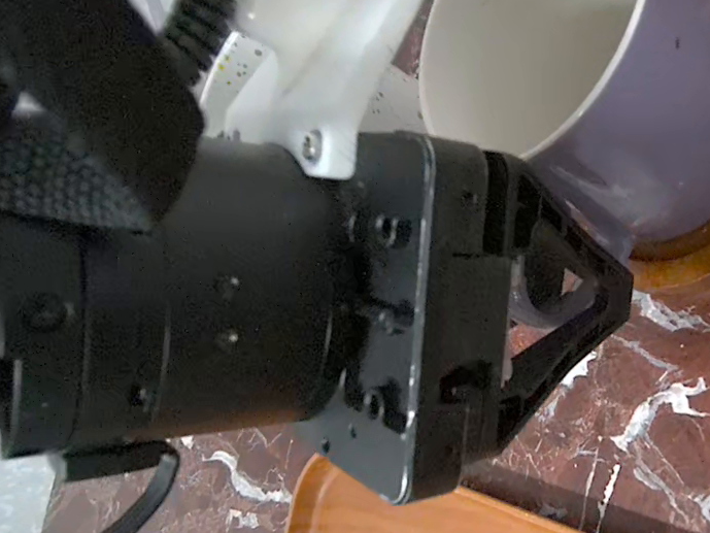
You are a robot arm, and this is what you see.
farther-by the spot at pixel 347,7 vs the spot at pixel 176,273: 2.7 cm
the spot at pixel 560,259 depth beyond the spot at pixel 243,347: 3.7 cm
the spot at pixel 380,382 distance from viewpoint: 14.2 cm
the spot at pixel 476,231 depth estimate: 13.4 cm
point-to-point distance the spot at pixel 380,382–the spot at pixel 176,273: 4.0 cm
